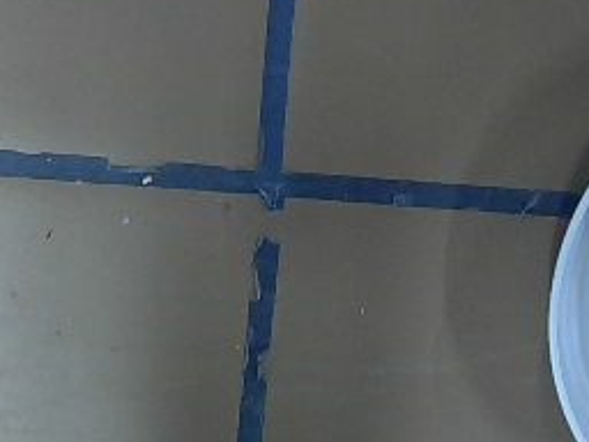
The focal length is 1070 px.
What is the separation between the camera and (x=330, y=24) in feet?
1.351

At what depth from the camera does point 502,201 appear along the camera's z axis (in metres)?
0.431

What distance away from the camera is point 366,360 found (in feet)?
1.414

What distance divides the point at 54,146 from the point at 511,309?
194 mm

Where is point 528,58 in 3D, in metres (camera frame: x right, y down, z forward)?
(0.090, -0.063, 0.425)

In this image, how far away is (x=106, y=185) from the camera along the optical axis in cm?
40.7

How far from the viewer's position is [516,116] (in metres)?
0.427

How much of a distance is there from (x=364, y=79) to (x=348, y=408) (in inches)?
5.18

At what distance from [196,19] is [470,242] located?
0.139m

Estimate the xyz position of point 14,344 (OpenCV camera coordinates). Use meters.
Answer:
(-0.109, 0.048, 0.410)

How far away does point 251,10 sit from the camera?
1.335ft

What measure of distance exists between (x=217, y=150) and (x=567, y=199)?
0.142 metres

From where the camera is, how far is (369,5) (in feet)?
1.355

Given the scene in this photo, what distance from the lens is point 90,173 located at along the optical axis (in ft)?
1.332

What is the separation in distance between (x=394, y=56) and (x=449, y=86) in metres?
0.025

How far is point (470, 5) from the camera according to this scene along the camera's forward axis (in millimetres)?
419

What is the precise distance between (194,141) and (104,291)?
0.068 meters

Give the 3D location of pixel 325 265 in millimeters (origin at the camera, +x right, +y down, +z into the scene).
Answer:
(12, 18, 423)
